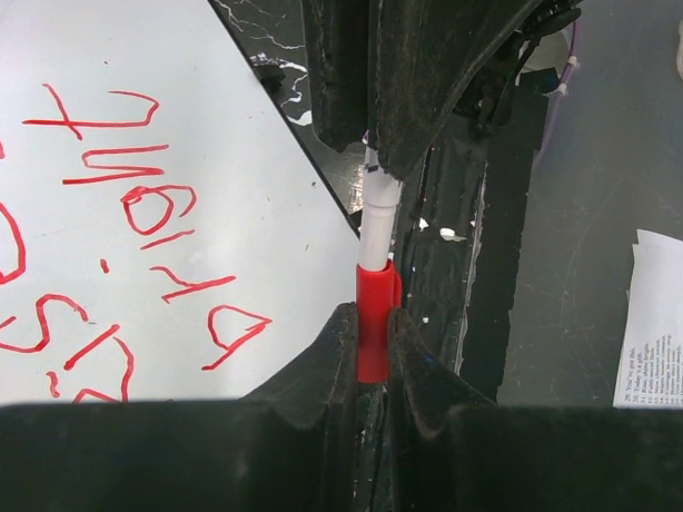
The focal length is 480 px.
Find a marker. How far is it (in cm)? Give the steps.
Pixel: (376, 276)
Edge pixels: (357, 265), (393, 265)
Size in the image = 393 - 357 = 36 px
Actual size ≈ 1.0 cm
Depth = focal length * actual size / size in the image = 480 * 1.0 / 36 = 13.3 cm
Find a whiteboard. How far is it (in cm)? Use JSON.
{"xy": [134, 281], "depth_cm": 28.7}
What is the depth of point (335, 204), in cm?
42.5
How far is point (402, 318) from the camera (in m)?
0.128
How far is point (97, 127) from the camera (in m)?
0.306
